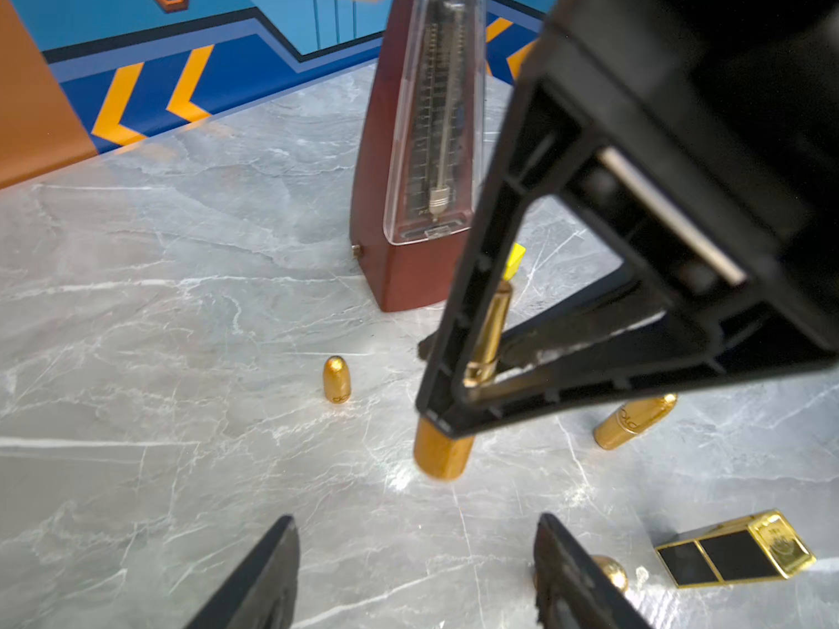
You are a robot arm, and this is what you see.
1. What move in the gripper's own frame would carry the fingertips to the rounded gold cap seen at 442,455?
1 centimeter to the right, 1 centimeter up and 2 centimeters forward in the gripper frame.
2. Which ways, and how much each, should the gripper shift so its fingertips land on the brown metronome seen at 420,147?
0 centimeters to the right, 7 centimeters up and 20 centimeters forward from the fingertips.
